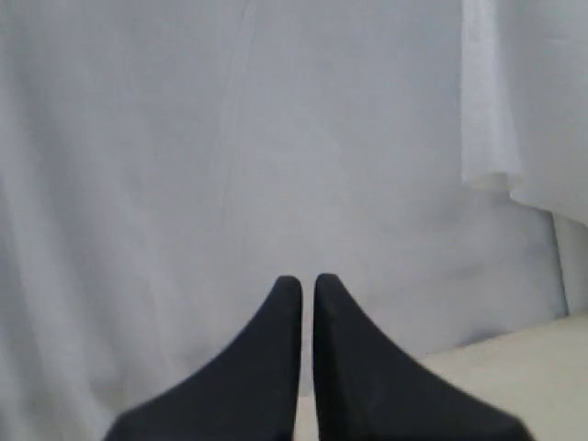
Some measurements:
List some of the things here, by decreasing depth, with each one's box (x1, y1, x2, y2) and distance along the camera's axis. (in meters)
- white curtain: [0, 0, 568, 441]; 0.722 m
- white curtain: [461, 0, 588, 311]; 0.618 m

